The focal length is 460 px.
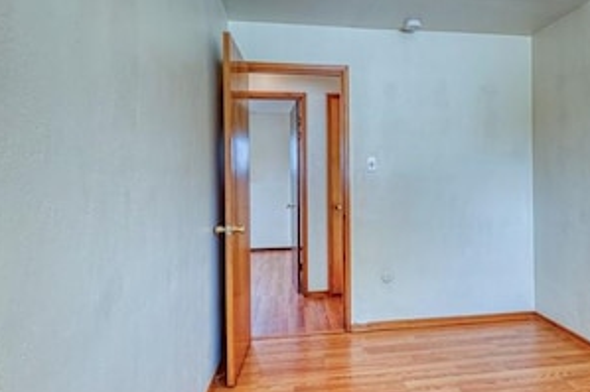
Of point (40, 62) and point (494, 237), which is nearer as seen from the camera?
point (40, 62)

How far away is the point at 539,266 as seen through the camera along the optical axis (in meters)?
3.41

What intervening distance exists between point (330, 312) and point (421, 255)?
39.2 inches

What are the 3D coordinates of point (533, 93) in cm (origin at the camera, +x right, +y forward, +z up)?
(192, 340, 82)

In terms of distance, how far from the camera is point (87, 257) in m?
1.13

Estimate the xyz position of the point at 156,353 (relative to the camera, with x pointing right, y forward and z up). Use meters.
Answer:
(-0.44, 1.68, -0.52)

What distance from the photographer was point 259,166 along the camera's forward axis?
713 cm

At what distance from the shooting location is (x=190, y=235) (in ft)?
7.10

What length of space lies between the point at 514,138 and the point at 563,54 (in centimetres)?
73

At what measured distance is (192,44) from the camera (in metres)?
2.17

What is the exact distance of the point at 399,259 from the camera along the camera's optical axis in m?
3.47

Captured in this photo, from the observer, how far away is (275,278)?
543 centimetres

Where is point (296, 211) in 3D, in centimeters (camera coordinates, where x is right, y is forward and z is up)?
(8, 514, -16)

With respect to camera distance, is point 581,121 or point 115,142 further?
point 581,121

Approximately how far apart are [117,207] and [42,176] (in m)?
0.38

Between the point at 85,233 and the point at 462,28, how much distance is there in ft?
10.1

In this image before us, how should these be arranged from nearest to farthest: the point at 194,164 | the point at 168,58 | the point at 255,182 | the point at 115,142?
1. the point at 115,142
2. the point at 168,58
3. the point at 194,164
4. the point at 255,182

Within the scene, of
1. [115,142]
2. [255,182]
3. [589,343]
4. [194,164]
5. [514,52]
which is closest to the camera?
[115,142]

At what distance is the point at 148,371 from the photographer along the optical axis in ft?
5.23

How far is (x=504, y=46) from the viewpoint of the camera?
341 cm

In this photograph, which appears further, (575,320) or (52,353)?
(575,320)

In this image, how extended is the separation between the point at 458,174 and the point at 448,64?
86 cm

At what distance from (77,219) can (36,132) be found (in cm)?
24
